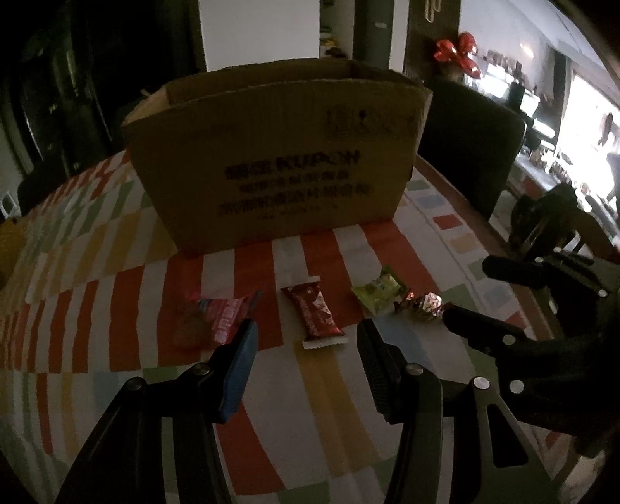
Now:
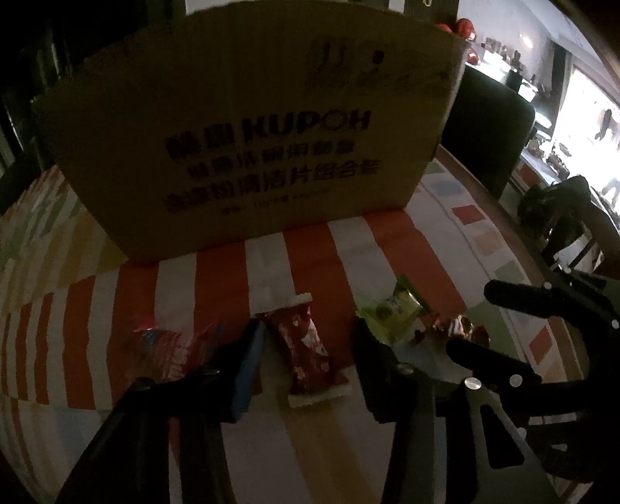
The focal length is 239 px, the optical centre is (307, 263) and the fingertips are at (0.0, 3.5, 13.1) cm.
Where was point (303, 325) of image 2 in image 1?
[314, 293]
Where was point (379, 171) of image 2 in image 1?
[368, 192]
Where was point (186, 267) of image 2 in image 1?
[226, 259]
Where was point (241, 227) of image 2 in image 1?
[270, 229]
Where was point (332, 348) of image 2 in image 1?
[334, 313]
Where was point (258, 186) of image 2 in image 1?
[284, 200]
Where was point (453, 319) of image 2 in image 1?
[424, 295]
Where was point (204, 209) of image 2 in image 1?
[245, 215]
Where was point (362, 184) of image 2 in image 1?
[358, 201]
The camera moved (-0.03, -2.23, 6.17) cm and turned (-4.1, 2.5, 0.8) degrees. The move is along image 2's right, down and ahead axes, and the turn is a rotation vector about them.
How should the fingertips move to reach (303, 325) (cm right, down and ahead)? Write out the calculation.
Match in image 1: (314, 293)
Lens distortion: small
With the camera's turn undone = (314, 293) rotated by (4.1, -2.5, -0.8) degrees = (304, 276)
Shift in y = 276 − 325 = -49 px
Pixels from centre = 276 − 263 = 13 px
Depth = (focal length × move down − pixels from centre × move ahead) ÷ shift = (239 × (-2.23) − 13 × 6.17) ÷ (-49) = (-532.97 − 80.21) ÷ (-49) = -613.18 ÷ (-49) = 12.5 cm
Right of the camera = (x − centre x) × depth ÷ focal length = (303 − 307) × 12.5 ÷ 239 = -0.2 cm
Down from the camera = (y − centre y) × depth ÷ focal length = (325 − 263) × 12.5 ÷ 239 = 3.2 cm
From the fingertips = (right, down, depth) − fingertips = (-0.2, 3.2, 12.5) − (0.0, 3.5, 13.1) = (-0.2, -0.3, -0.6) cm
Between the fingers? yes
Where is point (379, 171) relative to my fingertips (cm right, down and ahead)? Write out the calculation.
Match in image 1: (368, 192)
Lens distortion: small
With the camera's turn undone = (368, 192) rotated by (4.1, -2.5, -0.8) degrees = (357, 173)
Shift in x = 357 − 379 = -22 px
Pixels from centre = 357 − 307 = 50 px
Depth = (focal length × move right − pixels from centre × move ahead) ÷ shift = (239 × (-0.03) − 50 × 6.17) ÷ (-22) = (-7.17 − 308.5) ÷ (-22) = -315.67 ÷ (-22) = 14.3 cm
Right of the camera ≈ 4.7 cm
Down from the camera ≈ -6.0 cm
From the fingertips = (right, down, depth) − fingertips = (4.7, -6.0, 14.3) − (0.0, 3.5, 13.1) = (4.7, -9.5, 1.2) cm
Between the fingers? no
